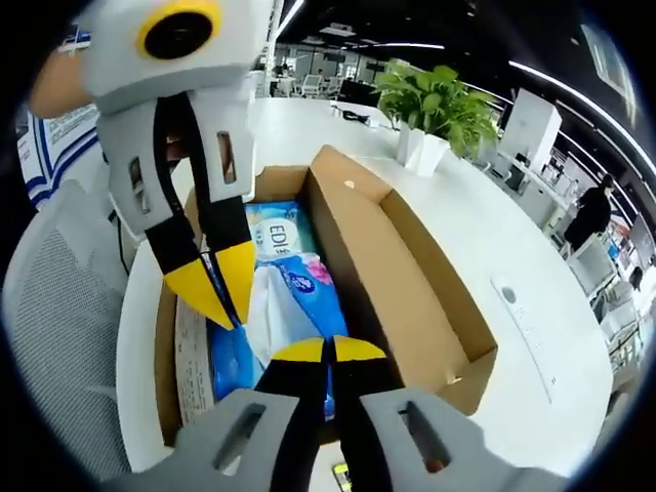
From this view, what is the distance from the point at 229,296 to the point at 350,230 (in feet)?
0.472

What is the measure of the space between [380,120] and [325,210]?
113.2cm

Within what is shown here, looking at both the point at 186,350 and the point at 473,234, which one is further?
the point at 473,234

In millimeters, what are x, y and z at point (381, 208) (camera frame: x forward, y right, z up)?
(363, 90, 60)

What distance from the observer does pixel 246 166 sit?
9.6 centimetres

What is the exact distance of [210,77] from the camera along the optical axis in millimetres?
62

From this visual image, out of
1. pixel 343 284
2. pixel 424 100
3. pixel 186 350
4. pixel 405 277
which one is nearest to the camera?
pixel 186 350

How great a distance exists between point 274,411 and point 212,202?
0.088 m

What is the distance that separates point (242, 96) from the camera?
0.083m

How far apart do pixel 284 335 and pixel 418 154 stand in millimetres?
591

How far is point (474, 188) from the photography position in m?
0.618

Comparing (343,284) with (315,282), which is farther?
(343,284)

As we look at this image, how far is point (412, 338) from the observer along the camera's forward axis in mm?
152

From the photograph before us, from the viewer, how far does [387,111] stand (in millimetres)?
568

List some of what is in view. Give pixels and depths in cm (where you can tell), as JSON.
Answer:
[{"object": "brown cardboard shoe box", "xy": [410, 277], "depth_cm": 24.2}, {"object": "potted plant", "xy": [436, 108], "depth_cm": 39.0}, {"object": "grey mesh chair", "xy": [51, 338]}, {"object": "soft blue-and-white plastic pack", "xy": [283, 235], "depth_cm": 26.6}, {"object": "white table", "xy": [492, 235], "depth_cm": 42.3}, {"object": "white paper insert", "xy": [190, 349], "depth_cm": 12.1}]

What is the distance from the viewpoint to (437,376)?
0.438 feet

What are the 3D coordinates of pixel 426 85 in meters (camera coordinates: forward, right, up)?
(0.405, 0.250, 0.406)

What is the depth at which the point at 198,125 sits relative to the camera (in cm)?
7.6
